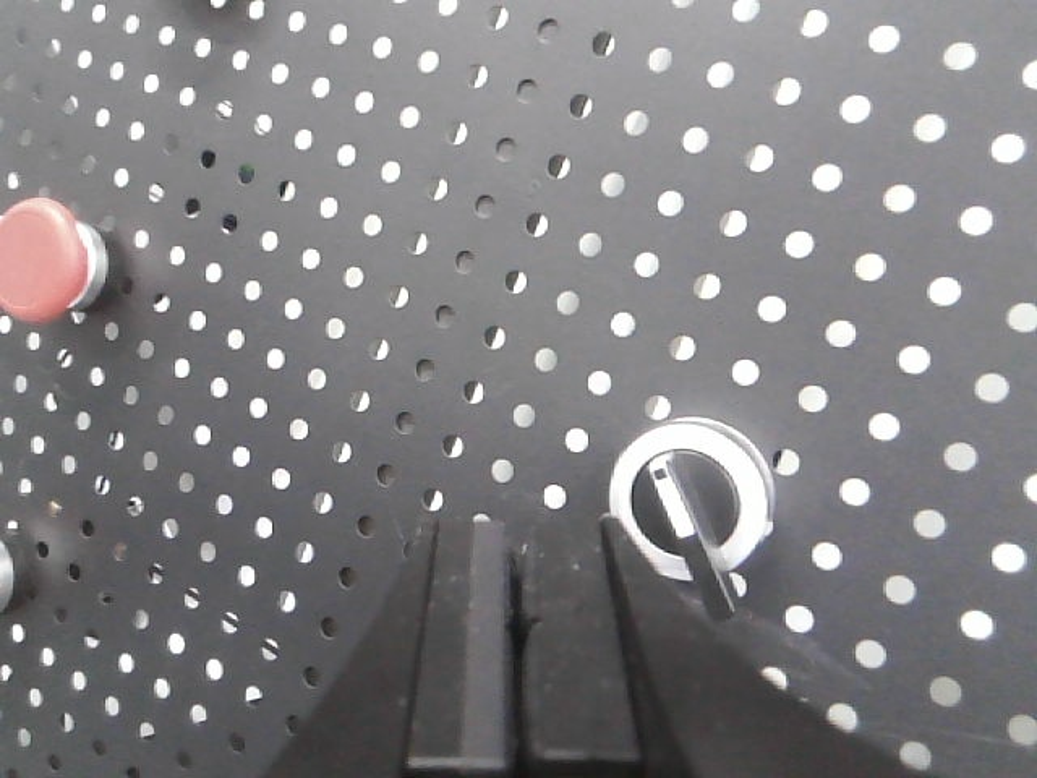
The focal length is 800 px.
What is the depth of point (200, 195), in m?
0.26
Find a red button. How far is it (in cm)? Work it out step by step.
Position in the image: (44, 260)
Opposite edges: (55, 201), (55, 318)
Size in the image = 318 - 201 = 117 px
Physical size ≈ 3.9 cm
Depth = focal length * physical size / size in the image = 800 * 3.9 / 117 = 26.7 cm
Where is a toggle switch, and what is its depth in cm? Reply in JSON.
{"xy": [692, 501], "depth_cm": 19.5}
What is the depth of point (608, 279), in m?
0.21
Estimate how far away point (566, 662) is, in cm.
8.4
